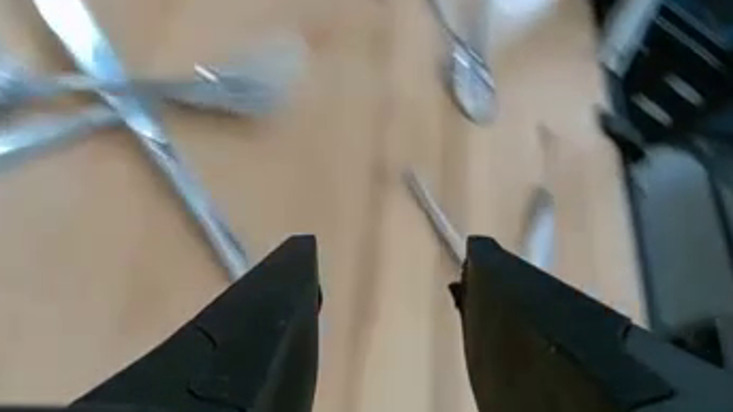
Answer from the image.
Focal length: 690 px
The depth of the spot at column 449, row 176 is 45.1 centimeters.
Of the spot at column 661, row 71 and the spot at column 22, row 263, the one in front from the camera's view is the spot at column 22, row 263.
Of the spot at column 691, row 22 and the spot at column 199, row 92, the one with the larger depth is the spot at column 691, row 22.
